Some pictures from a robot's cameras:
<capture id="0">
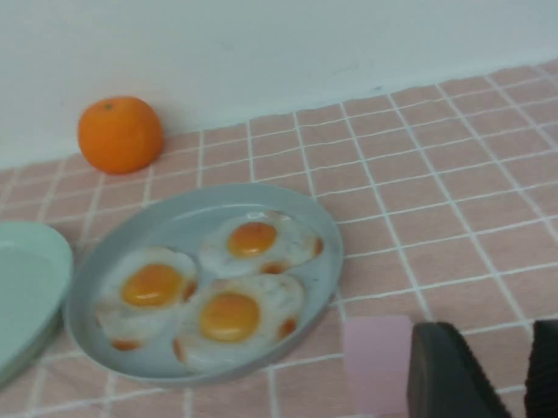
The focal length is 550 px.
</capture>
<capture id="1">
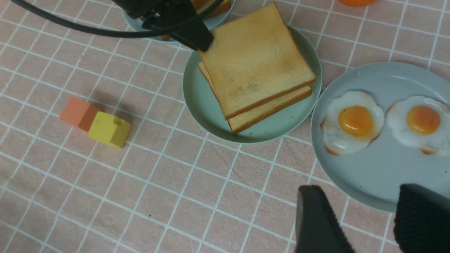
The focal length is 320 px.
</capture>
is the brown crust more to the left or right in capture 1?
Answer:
Right
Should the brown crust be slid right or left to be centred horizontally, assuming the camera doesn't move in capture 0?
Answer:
Right
